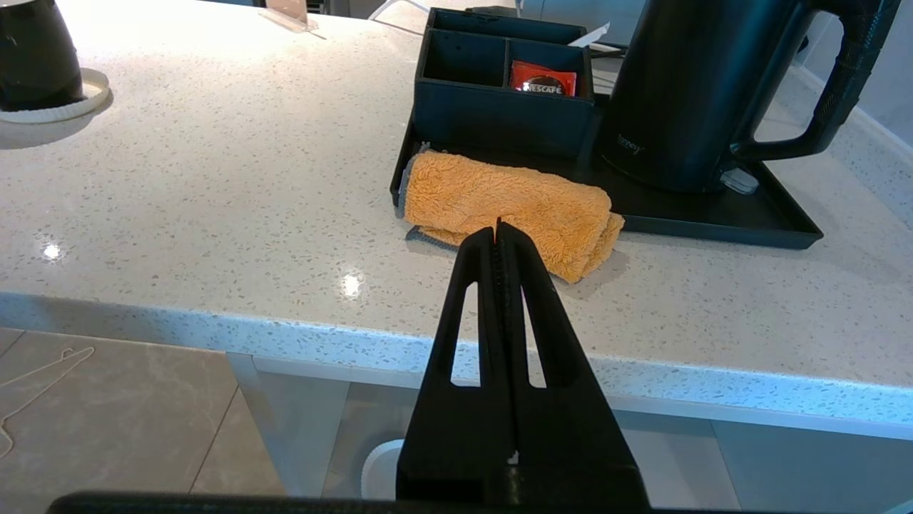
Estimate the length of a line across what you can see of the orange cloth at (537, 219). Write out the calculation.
Physical span ≈ 15.4 cm
Edge pixels: (407, 178), (614, 244)
Span in pixels = √((614 − 407)² + (244 − 178)²) = 217 px
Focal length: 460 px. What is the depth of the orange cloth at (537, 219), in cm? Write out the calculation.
Depth = focal length × physical span / span in pixels = 460 × 15.4 / 217 = 32.6 cm
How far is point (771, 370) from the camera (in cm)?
29.1
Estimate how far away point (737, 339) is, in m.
0.307
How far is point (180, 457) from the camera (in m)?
1.011
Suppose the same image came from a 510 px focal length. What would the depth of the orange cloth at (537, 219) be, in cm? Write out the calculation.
Depth = focal length × physical span / span in pixels = 510 × 15.4 / 217 = 36.2 cm
